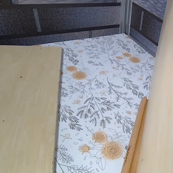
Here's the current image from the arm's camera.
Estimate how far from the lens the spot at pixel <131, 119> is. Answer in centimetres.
42.2 cm
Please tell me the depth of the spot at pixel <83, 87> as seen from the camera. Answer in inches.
20.7 in
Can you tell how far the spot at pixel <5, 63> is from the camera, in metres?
0.601 m
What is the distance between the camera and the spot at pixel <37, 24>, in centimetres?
73.2 cm
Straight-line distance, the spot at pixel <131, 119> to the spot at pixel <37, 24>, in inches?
19.0 in
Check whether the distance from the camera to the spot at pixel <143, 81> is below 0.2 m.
nope
